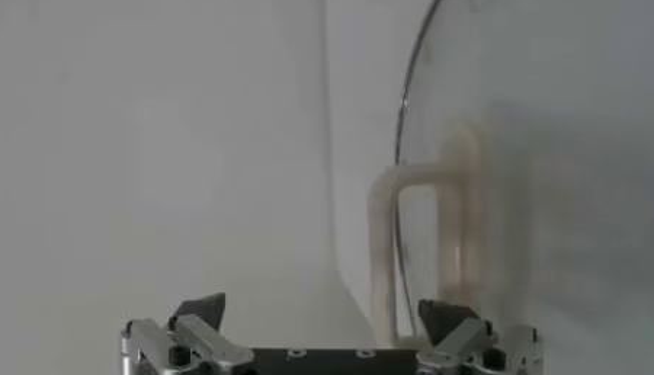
Need to know the nearer one: the surface at column 352, row 313 or the surface at column 115, row 98.
a: the surface at column 352, row 313
b: the surface at column 115, row 98
b: the surface at column 115, row 98
What's the distance between the surface at column 316, row 122 and the surface at column 115, row 98?
a: 23.2 centimeters
b: 34.1 centimeters
a: 23.2 centimeters
How far from the camera would you say the surface at column 263, row 301 is?
a: 60.5 centimeters
b: 15.7 centimeters
c: 30.8 centimeters
a: 60.5 centimeters
Determine whether the surface at column 603, row 70 is located at a distance greater than 7 centimeters from the camera.
a: No
b: Yes
b: Yes
Say which is more distant from the camera: the surface at column 316, row 122 or the surface at column 589, row 98.
a: the surface at column 316, row 122
b: the surface at column 589, row 98
a: the surface at column 316, row 122
